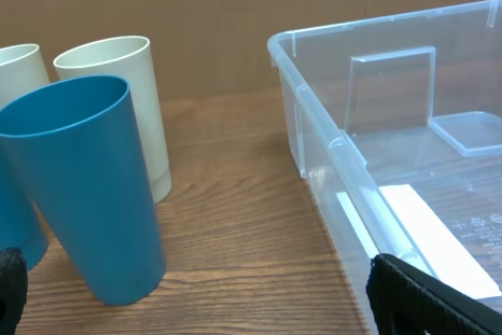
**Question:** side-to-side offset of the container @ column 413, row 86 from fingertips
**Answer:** Looks like 0.244 meters right.

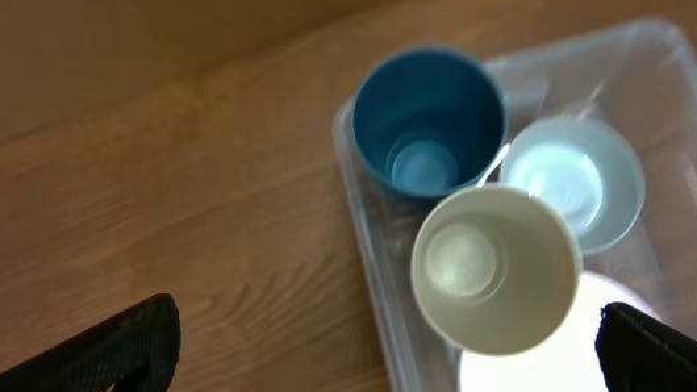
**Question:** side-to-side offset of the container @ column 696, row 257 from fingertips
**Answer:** Looks like 0.274 meters right.

